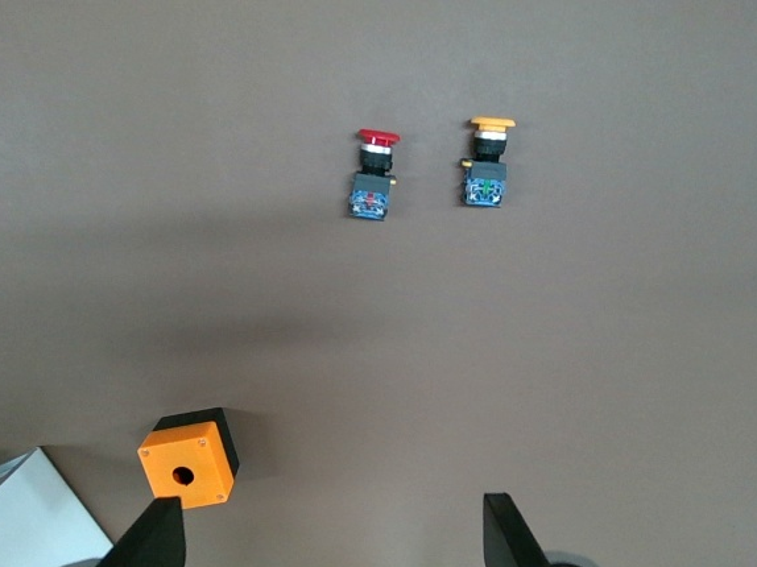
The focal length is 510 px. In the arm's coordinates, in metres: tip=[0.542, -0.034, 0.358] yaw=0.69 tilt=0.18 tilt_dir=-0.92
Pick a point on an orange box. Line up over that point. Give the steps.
Orange box: at (189, 458)
Where the gripper would land: (354, 272)
Offset right in the image ≈ -0.165 m
Offset up in the image ≈ -0.172 m
Image right, in the arm's axes = (cos(yaw), sin(yaw)) = (cos(0.69), sin(0.69)) = (0.771, 0.637)
Image up, in the arm's axes = (-sin(yaw), cos(yaw)) = (-0.637, 0.771)
Move = offset right × image right + offset up × image up = -0.165 × (0.771, 0.637) + (-0.172) × (-0.637, 0.771) = (-0.018, -0.238) m
Goal = tip + move = (0.542, -0.034) + (-0.018, -0.238) = (0.524, -0.272) m
Distance to move = √((-0.018)² + (-0.238)²) = 0.239 m
Already lined up (within 0.02 m)? 0.239 ≥ 0.02, so no
